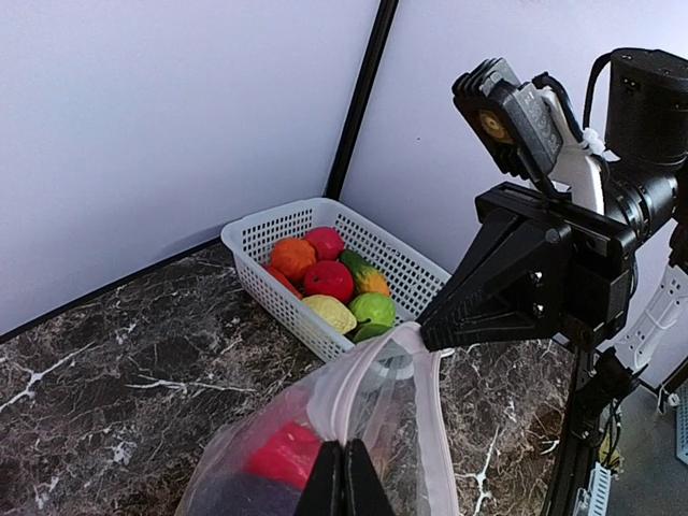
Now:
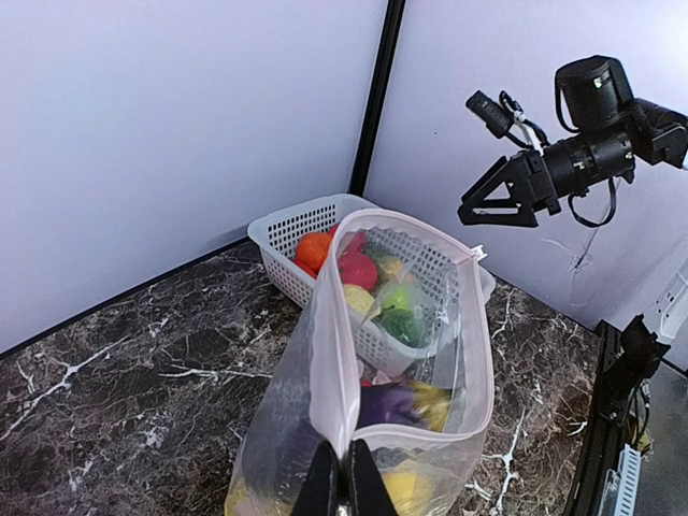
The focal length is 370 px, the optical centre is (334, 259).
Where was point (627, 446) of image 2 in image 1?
[598, 465]
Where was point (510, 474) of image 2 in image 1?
[483, 494]
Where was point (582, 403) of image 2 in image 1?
[554, 421]
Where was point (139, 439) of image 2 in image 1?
[106, 454]
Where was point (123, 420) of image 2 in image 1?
[89, 434]
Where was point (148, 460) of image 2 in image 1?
[116, 477]
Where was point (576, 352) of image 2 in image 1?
[550, 368]
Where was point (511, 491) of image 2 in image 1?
[483, 511]
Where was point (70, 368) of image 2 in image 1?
[34, 375]
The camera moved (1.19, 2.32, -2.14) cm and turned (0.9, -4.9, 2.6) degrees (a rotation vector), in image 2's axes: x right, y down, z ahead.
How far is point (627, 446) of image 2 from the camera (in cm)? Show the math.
Same point in image 1: (598, 465)
Lens distortion: too large to triangulate
Estimated depth ≈ 41.8 cm
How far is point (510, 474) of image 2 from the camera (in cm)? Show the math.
Same point in image 1: (483, 494)
Lens distortion: too large to triangulate
Estimated depth ≈ 38.7 cm
